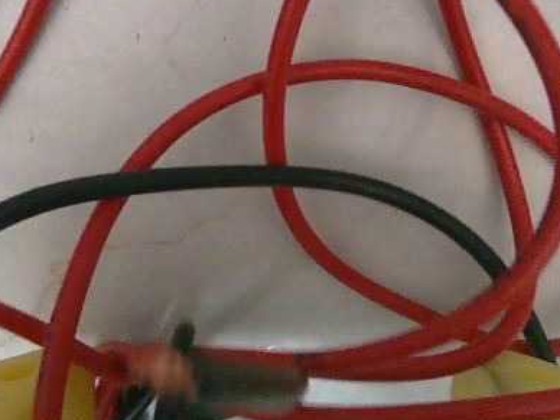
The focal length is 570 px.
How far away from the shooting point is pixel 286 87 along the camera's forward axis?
0.084 metres

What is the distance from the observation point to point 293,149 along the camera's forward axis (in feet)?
0.312

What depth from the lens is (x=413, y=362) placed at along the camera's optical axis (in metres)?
0.087

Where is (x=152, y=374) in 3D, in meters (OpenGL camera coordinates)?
(-0.019, -0.024, -0.086)

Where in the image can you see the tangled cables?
(212,176)

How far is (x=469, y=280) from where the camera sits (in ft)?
0.339

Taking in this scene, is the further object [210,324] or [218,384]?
[210,324]

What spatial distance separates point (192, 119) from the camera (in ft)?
0.278

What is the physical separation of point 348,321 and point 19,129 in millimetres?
66

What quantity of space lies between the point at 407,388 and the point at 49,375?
0.067 meters

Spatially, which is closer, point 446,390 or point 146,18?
point 146,18

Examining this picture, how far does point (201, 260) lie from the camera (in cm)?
10.1

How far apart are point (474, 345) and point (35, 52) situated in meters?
0.083

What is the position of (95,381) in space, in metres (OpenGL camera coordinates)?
(-0.031, -0.028, -0.095)

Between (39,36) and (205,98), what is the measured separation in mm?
30

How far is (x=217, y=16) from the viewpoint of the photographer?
0.289ft

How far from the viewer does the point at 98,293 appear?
102 mm
